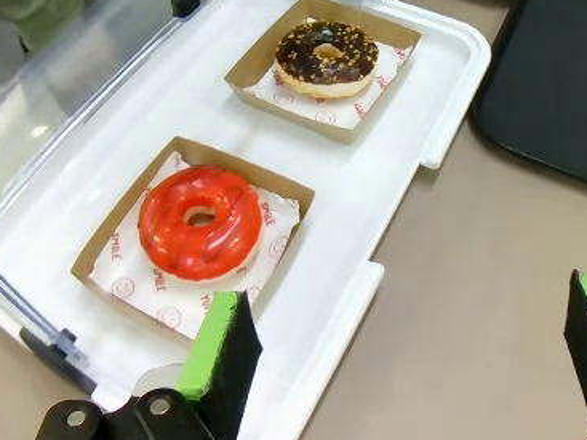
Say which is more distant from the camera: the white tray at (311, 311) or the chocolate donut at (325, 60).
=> The chocolate donut.
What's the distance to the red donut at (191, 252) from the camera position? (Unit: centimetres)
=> 38.5 cm.
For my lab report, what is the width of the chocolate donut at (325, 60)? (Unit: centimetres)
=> 9.2 cm.
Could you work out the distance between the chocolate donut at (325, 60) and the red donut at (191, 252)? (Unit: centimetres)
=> 21.6 cm.
